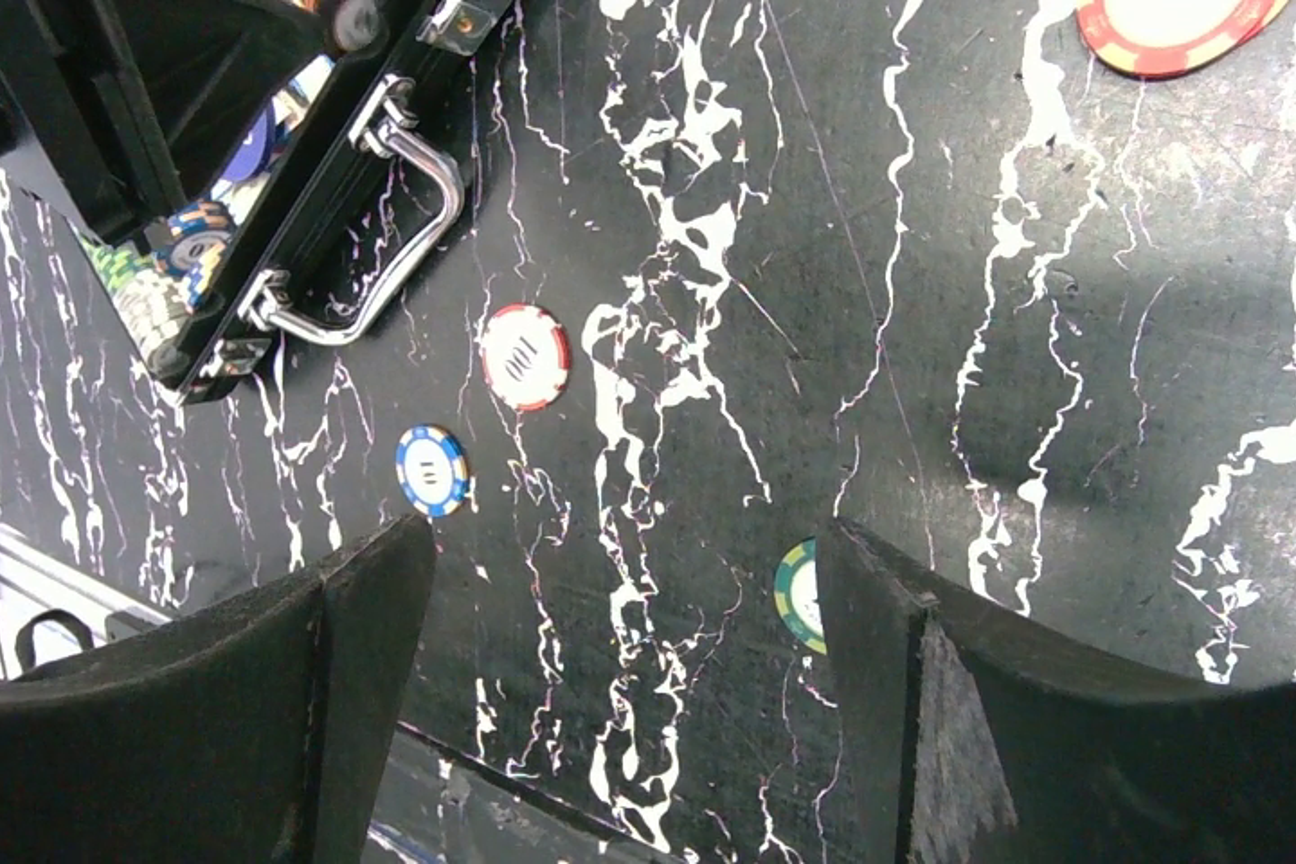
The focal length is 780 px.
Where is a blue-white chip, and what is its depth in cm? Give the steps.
Position in the image: (427, 458)
Edge pixels: (417, 425), (447, 514)
Size in pixels = √((447 - 417)² + (514 - 425)²) = 94 px
Real size ≈ 4.0 cm
Distance from the camera = focal length × real size / size in pixels = 780 × 4.0 / 94 = 33.2 cm
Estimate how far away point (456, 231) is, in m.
0.304
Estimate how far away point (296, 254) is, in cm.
32.0
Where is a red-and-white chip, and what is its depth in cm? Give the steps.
Position in the image: (522, 342)
Edge pixels: (525, 305), (525, 409)
Size in pixels = 409 - 305 = 104 px
Real size ≈ 3.9 cm
Distance from the camera = focal length × real size / size in pixels = 780 × 3.9 / 104 = 29.2 cm
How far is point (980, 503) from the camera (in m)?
0.223
